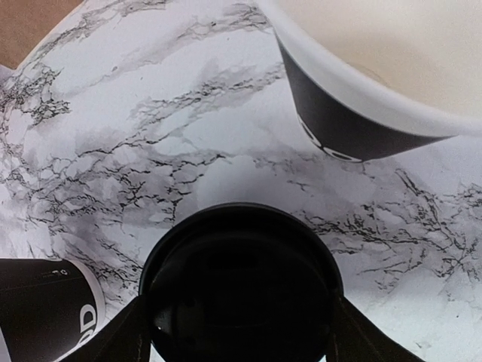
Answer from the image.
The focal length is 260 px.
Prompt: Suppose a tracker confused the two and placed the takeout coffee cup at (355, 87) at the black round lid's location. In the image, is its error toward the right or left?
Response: Left.

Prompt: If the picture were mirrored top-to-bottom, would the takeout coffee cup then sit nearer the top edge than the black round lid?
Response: No.

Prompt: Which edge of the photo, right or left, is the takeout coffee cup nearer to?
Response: Right.

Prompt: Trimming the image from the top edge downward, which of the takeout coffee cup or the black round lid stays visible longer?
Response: The black round lid.

